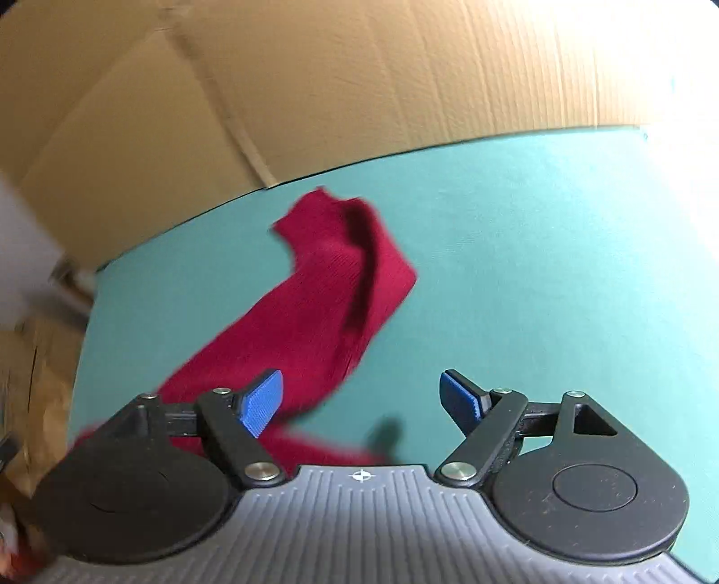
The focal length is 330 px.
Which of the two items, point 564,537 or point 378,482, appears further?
point 378,482

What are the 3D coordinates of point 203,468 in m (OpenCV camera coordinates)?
(-0.030, 0.033, 0.054)

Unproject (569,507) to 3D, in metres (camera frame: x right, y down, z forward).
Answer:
(0.037, 0.037, 0.041)

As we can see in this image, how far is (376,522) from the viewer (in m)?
0.045

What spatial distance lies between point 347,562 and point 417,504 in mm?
17

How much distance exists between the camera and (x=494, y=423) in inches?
2.96

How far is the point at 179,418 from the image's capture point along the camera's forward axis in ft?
0.261

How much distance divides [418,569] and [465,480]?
0.074 ft

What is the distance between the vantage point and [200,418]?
0.259 ft

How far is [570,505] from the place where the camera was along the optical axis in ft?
0.136

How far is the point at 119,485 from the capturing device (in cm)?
4.3

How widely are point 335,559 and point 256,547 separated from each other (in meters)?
0.012

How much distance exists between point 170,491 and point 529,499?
2.52 inches

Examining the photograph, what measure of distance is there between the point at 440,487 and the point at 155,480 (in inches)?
2.10

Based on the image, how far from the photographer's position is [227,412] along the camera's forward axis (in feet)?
0.263

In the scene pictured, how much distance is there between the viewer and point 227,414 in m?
0.079

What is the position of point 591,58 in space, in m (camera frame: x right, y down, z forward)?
(0.251, -0.257, 0.217)

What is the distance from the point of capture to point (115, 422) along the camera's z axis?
0.066m
